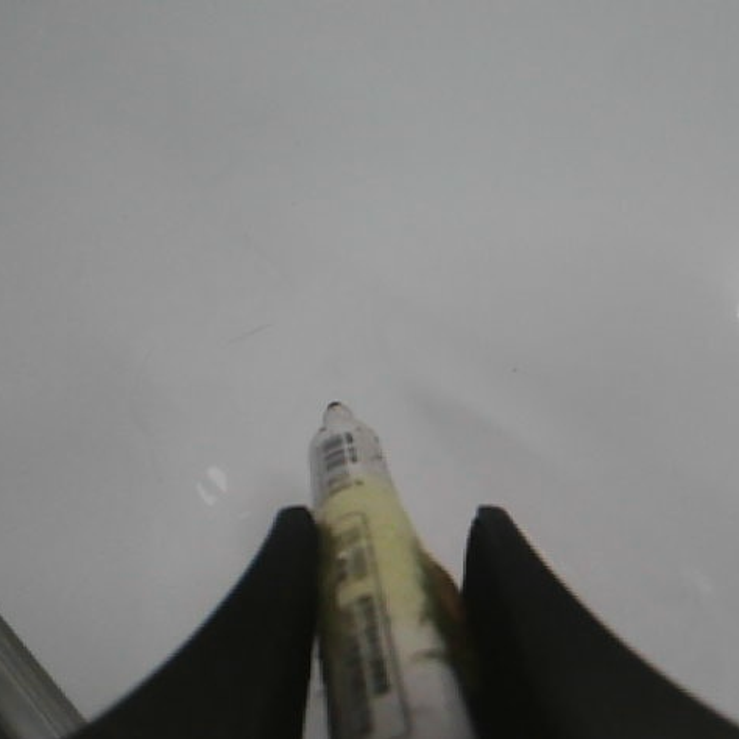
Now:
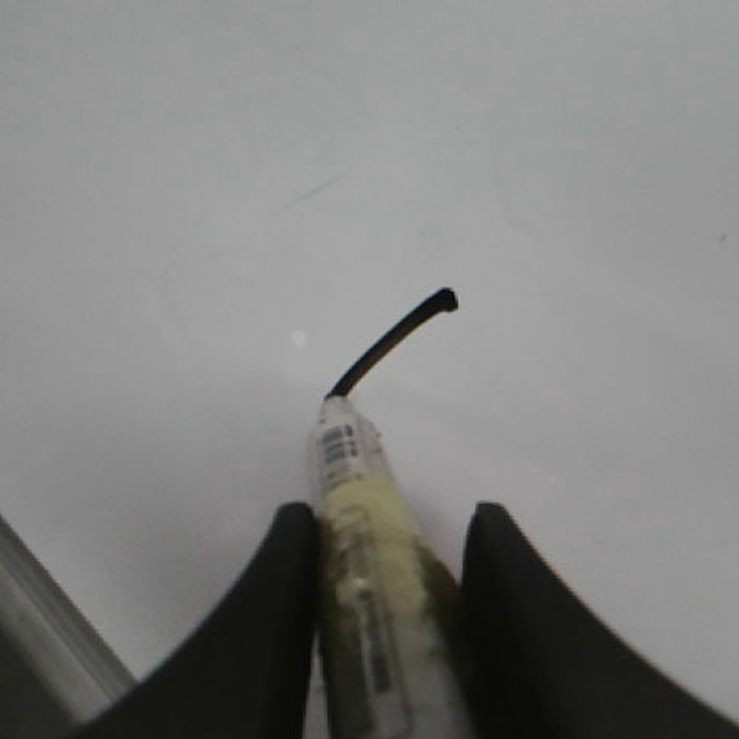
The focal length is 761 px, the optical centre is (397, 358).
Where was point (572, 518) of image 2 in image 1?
hidden
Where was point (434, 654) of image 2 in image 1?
moved
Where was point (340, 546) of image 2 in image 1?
moved
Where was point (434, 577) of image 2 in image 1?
on the gripper
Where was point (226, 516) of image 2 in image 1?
[204, 597]
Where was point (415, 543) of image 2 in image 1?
moved
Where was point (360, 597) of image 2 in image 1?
moved
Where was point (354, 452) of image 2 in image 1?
moved
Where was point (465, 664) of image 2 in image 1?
on the gripper
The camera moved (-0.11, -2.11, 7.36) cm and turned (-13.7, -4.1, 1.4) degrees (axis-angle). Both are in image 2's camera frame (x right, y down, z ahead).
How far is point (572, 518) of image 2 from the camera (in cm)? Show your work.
Same point in image 1: hidden, so can't triangulate
Depth by eye: about 16.8 cm
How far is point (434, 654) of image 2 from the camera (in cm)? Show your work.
Same point in image 1: it moved, so can't triangulate
Depth by eye: about 8.8 cm
